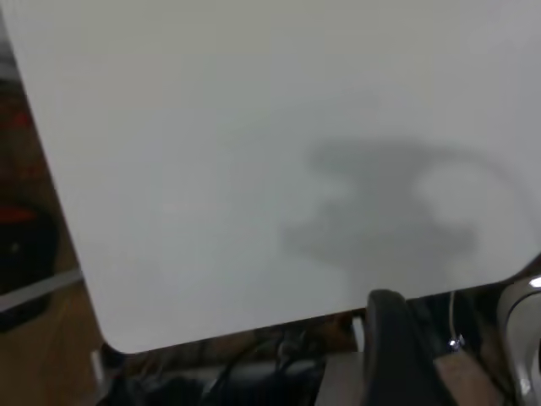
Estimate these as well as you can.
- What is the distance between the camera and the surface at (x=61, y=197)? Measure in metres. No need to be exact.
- 0.54 metres
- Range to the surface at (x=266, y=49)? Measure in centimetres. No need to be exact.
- 47 centimetres
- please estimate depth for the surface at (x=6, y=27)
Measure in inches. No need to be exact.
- 21 inches
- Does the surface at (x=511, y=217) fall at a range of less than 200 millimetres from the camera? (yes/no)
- no
